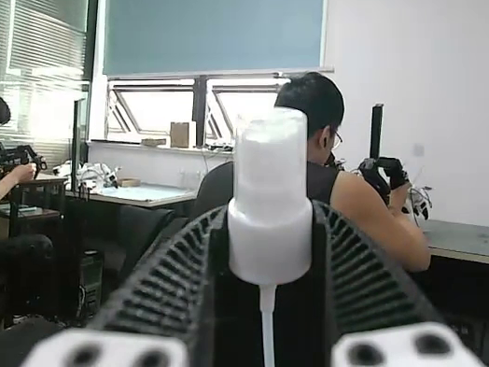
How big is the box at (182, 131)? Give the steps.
True size ≈ 16.4 cm
Edges: (182, 122), (182, 148)
Size in the image = 148 - 122 = 26 px
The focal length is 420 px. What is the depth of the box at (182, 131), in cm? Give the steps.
Depth = focal length * true size / size in the image = 420 * 16.4 / 26 = 264.9 cm
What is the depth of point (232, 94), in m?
2.57
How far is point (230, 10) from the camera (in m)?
2.52
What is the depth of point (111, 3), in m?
2.97
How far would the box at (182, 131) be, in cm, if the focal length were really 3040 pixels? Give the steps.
Depth = focal length * true size / size in the image = 3040 * 16.4 / 26 = 1917.5 cm
